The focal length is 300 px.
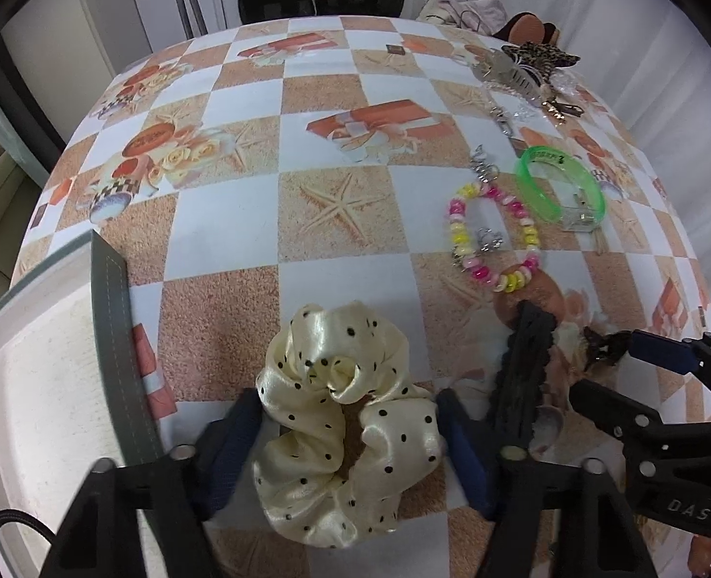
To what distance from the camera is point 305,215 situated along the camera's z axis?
15.6 centimetres

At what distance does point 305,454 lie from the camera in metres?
0.097

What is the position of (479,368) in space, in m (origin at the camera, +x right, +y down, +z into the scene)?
(0.060, 0.037, 0.131)

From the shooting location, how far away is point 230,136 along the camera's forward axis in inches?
7.09

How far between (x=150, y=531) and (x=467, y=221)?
21.4cm

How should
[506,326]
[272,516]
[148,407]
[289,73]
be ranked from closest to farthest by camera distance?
[272,516]
[148,407]
[506,326]
[289,73]

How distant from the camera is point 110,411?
7.9 cm

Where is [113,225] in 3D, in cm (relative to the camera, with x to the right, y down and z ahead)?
(-16.1, -4.7, 15.0)

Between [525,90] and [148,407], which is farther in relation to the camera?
[525,90]

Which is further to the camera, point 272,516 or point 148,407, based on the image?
point 148,407

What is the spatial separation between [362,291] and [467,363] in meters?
0.061

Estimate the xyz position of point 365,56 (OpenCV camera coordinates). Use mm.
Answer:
(12, -236, 235)

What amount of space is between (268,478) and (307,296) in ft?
0.268

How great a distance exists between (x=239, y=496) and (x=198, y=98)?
0.967 feet

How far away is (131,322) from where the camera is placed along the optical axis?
12.8 centimetres

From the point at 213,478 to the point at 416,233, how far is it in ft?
0.468

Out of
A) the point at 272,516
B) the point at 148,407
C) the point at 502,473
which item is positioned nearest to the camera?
the point at 502,473

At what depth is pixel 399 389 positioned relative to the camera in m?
0.098

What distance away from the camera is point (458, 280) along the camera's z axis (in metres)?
0.148

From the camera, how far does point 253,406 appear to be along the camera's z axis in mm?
98

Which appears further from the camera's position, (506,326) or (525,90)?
(525,90)

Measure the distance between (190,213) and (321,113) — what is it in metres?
0.116

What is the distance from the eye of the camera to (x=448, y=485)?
10.9 centimetres
